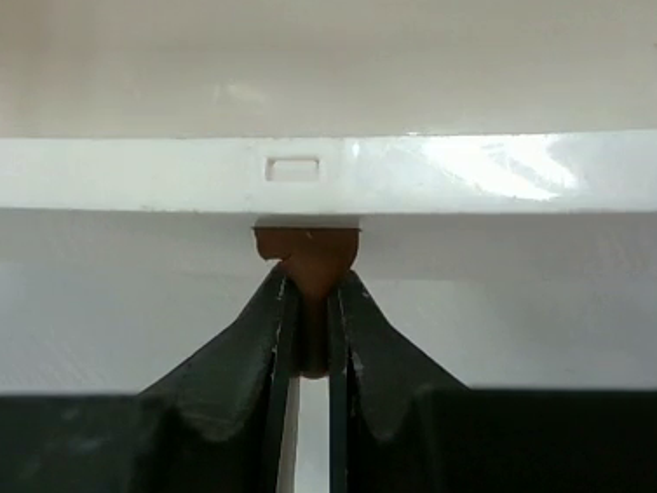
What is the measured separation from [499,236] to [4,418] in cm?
10.7

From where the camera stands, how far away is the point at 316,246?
5.13 inches

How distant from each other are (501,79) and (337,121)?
0.157 feet

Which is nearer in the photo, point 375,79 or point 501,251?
point 501,251

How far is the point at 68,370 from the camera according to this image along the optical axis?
26.7cm

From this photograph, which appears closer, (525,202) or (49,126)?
(525,202)

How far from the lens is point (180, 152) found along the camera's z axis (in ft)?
0.381

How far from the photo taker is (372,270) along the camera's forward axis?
169mm

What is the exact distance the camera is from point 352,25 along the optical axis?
20.0 centimetres

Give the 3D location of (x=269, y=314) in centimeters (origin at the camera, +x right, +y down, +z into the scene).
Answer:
(-1.0, 1.1, 11.4)

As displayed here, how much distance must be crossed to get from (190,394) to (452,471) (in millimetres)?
48

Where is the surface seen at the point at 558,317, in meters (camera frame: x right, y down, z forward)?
(0.081, 0.025, 0.245)

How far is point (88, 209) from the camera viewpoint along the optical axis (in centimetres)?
11.7

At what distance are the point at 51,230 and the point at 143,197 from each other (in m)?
0.035

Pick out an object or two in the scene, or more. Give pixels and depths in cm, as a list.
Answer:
- drawer (110, 166): 11.7 cm

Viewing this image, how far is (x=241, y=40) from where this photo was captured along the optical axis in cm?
20.3

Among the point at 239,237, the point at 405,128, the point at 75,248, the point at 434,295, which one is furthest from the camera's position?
the point at 434,295

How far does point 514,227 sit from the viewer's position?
4.73 inches
